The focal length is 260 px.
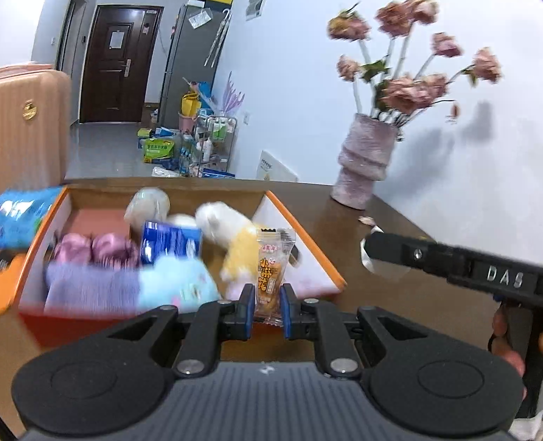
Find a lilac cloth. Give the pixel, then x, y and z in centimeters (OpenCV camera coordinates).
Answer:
(91, 290), at (-17.4, 6.7, 20.3)

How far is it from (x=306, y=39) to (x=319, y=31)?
115 millimetres

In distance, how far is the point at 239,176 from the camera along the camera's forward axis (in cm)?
192.4

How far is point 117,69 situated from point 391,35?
450.5cm

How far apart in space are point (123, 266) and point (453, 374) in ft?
0.991

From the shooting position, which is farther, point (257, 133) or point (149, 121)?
point (149, 121)

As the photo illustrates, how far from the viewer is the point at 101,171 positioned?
6.973 feet

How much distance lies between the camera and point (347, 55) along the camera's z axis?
930 millimetres

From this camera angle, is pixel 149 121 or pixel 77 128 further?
pixel 149 121

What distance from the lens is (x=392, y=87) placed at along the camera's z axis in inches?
15.58

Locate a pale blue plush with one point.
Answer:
(180,285)

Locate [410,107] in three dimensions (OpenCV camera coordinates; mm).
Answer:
(259, -210, 406)

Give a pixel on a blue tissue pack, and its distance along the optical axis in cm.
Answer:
(171, 242), 29.9 cm

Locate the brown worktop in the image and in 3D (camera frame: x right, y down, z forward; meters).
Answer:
[410,283], at (0.257, 0.115, 0.426)

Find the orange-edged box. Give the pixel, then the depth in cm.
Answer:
[306,246], 33.0 cm

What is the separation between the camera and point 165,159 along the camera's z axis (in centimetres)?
250.9

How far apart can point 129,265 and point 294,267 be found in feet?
0.680

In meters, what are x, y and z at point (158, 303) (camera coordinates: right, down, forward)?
(-0.108, 0.079, 0.224)

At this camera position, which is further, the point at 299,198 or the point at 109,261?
the point at 299,198

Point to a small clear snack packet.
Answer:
(271,272)

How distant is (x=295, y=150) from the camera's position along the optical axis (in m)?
1.306

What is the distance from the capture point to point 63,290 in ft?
0.597

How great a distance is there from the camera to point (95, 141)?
274.4cm
